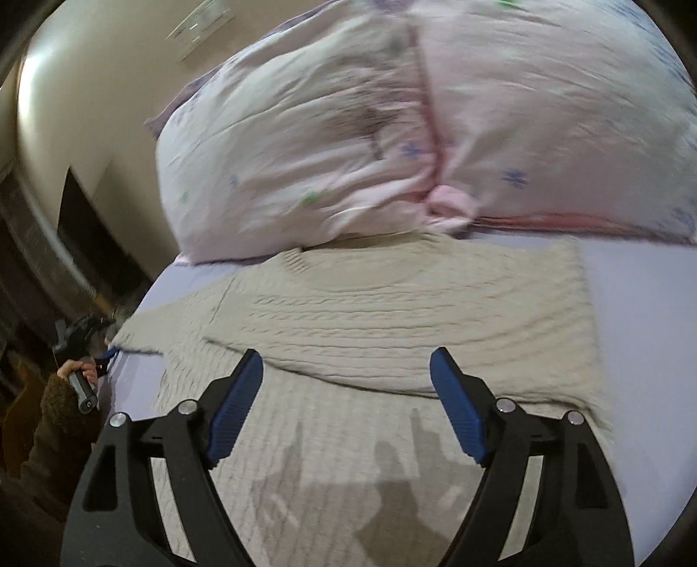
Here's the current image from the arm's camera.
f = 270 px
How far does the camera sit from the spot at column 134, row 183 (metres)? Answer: 0.650 metres
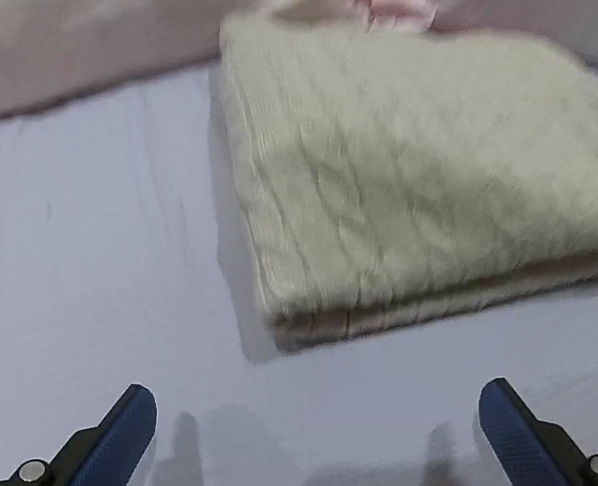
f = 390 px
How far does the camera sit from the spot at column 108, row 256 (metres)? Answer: 0.200 metres
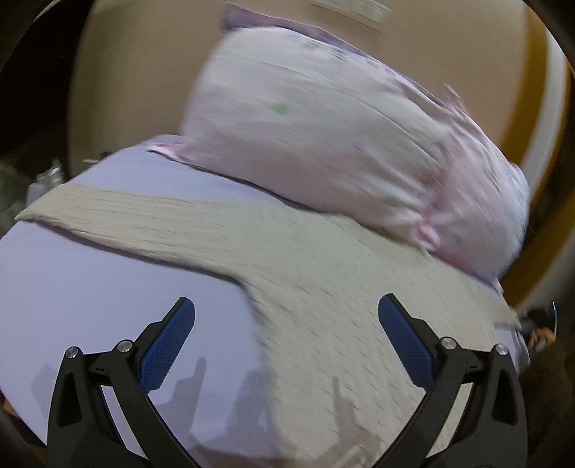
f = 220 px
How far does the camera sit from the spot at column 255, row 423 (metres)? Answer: 0.106 metres
